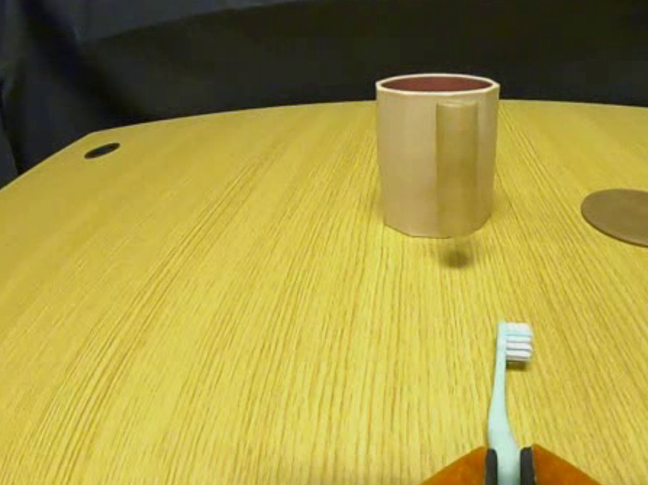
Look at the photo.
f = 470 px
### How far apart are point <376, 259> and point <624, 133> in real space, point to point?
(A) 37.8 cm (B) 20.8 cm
A

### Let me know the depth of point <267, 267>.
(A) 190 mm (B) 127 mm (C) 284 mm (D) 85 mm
C

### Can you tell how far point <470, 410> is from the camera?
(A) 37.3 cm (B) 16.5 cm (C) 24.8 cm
B

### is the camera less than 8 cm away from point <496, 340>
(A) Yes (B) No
B

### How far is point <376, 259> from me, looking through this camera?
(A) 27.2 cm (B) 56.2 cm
A

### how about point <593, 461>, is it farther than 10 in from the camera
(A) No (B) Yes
A

